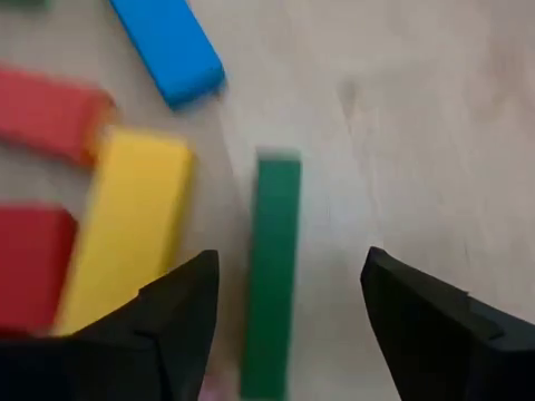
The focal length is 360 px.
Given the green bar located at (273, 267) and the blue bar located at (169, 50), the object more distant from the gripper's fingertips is the blue bar.
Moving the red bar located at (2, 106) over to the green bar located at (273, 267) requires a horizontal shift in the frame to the right.
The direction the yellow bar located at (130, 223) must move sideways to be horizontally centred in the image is right.
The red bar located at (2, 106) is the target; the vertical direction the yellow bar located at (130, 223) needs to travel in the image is up.
